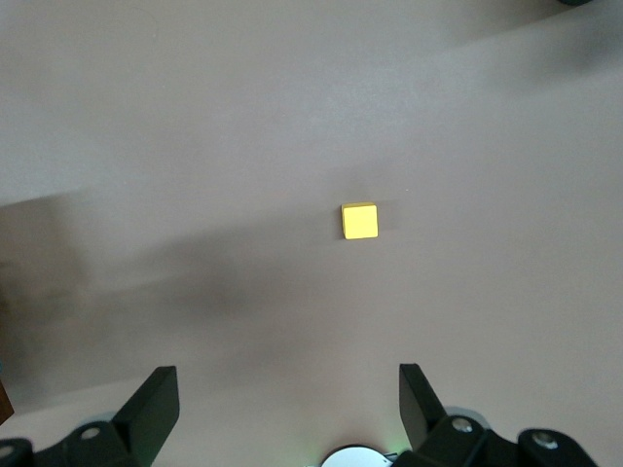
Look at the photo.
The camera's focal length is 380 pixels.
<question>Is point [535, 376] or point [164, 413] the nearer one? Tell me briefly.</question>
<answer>Closer: point [164, 413]</answer>
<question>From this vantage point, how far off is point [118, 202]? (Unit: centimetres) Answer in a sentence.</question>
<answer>It's 62.2 centimetres away.</answer>
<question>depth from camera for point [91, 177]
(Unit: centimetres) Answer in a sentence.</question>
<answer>Point [91, 177] sits about 61.3 centimetres away.</answer>
